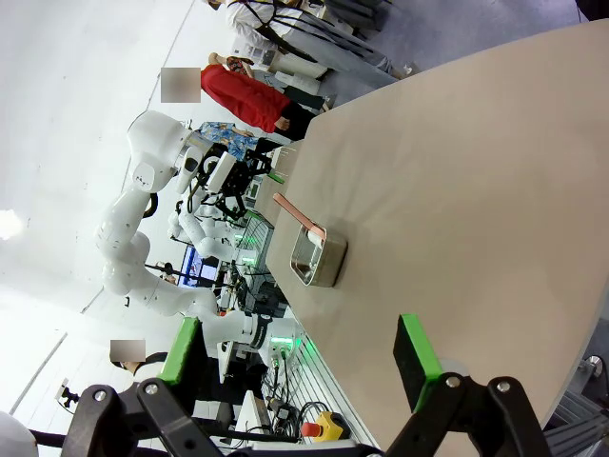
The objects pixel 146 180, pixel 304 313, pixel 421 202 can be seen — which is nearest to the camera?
pixel 421 202

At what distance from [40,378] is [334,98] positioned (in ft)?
15.57

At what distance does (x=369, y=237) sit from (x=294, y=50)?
6.563ft

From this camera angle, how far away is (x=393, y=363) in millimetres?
457

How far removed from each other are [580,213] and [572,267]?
2.03 inches

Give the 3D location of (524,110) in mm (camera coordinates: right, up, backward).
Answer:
(266, 152, -344)

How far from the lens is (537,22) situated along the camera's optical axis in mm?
1197

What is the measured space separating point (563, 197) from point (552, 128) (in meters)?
0.09

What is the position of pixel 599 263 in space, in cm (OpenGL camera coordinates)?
(25.5, -2.5, -22.3)

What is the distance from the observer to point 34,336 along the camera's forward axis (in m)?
2.93

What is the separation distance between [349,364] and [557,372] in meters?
0.38

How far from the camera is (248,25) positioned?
2.04 meters

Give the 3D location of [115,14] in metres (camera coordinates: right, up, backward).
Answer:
(-2.818, 3.230, -3.753)

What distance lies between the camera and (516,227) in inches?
12.90

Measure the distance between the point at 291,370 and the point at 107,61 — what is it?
15.920 feet

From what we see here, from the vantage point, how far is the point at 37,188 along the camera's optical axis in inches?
148.55

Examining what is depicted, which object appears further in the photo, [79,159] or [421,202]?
[79,159]

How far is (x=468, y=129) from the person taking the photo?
43.9cm

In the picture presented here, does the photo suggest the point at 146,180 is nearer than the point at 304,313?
Yes

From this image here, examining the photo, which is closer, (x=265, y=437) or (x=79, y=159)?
(x=265, y=437)

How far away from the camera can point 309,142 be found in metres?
1.21

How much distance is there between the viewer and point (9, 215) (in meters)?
3.46

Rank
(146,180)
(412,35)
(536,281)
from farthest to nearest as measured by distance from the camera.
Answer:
(412,35), (146,180), (536,281)
